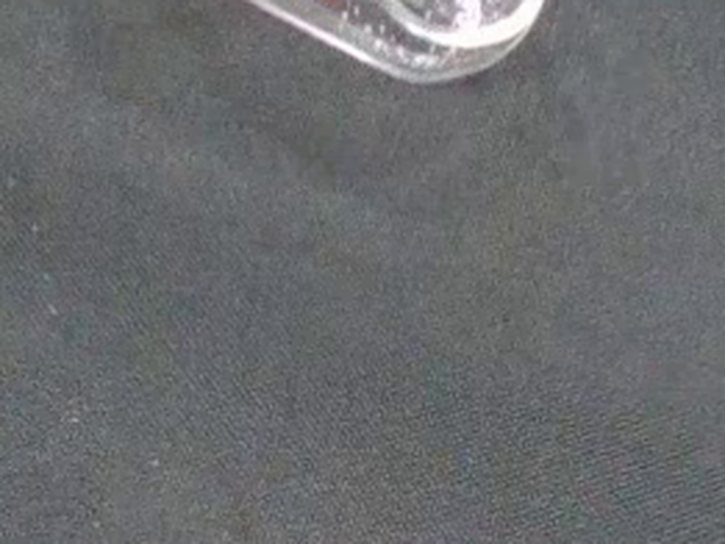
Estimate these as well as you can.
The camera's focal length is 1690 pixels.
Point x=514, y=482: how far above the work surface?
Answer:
0 mm
